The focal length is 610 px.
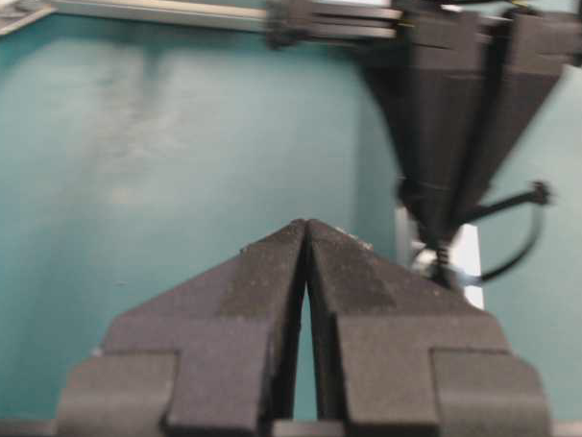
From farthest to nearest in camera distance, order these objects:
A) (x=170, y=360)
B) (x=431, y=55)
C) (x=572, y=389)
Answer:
1. (x=572, y=389)
2. (x=431, y=55)
3. (x=170, y=360)

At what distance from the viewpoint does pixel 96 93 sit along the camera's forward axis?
1.126 feet

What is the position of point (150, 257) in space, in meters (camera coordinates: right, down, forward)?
(-0.067, 0.019, 0.291)

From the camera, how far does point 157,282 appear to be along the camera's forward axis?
0.285 m

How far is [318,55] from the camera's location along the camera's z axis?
1.222 feet

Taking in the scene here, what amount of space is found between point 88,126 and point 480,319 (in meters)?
0.292

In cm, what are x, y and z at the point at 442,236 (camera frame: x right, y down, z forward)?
(6.0, 0.7, 24.2)

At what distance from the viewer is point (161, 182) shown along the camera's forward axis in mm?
314

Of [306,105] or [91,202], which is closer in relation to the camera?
[91,202]

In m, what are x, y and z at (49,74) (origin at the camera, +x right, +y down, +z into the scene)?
(-0.139, -0.083, 0.348)

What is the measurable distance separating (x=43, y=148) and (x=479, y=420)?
11.87 inches

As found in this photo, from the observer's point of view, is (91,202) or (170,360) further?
(91,202)

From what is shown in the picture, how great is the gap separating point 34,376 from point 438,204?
182 mm

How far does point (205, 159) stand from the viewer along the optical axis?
32.4 centimetres

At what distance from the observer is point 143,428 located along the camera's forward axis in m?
0.065

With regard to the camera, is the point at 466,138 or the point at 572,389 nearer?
the point at 466,138

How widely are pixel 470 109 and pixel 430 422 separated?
17.7 centimetres

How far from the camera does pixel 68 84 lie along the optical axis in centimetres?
34.6

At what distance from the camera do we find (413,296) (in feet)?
0.294

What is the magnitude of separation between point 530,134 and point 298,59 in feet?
0.470

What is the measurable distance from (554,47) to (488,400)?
189 mm

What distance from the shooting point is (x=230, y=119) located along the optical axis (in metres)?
0.340

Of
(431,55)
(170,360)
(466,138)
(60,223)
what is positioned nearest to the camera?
(170,360)
